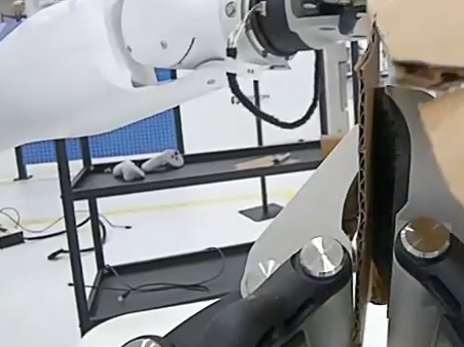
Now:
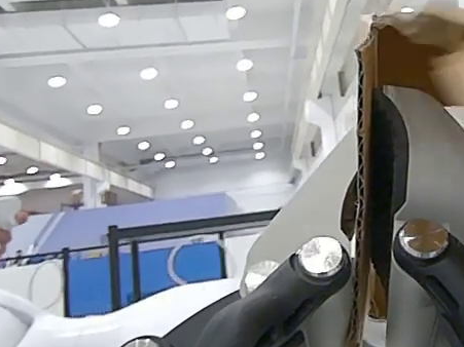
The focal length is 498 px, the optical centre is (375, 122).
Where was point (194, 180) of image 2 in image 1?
hidden
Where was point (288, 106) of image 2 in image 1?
out of view
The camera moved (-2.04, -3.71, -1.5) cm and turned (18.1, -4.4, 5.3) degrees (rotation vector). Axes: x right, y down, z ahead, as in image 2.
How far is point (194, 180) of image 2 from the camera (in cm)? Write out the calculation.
In image 1: hidden, so can't triangulate
Depth ~ 722.2 cm
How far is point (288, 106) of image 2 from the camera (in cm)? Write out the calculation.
In image 1: out of view, so can't triangulate
Depth ~ 718.8 cm
